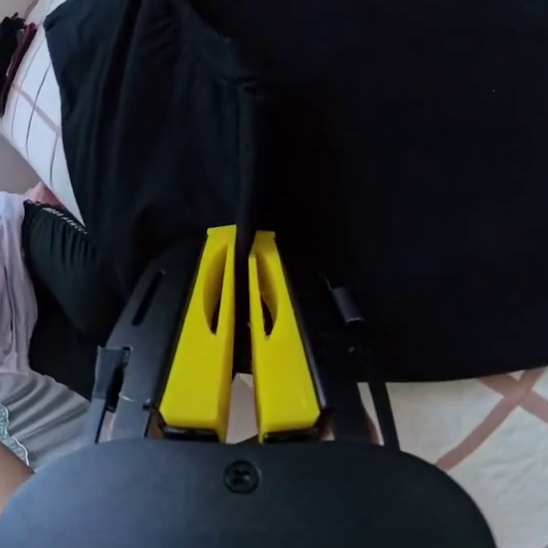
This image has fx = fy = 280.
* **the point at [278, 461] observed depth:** 4.7 cm
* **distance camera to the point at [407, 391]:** 17.6 cm
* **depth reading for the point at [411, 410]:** 17.9 cm
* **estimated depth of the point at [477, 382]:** 14.7 cm
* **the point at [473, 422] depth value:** 15.0 cm
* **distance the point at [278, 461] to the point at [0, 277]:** 65.7 cm
